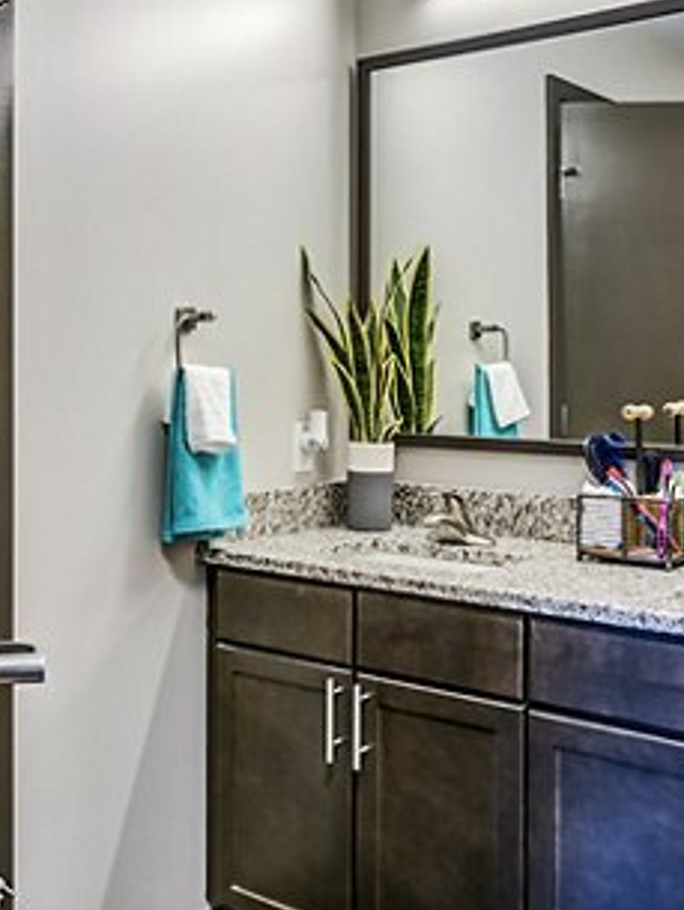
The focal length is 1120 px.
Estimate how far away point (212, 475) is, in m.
2.333
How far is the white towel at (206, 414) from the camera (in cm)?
232.4
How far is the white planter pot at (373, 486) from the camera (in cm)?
268.4
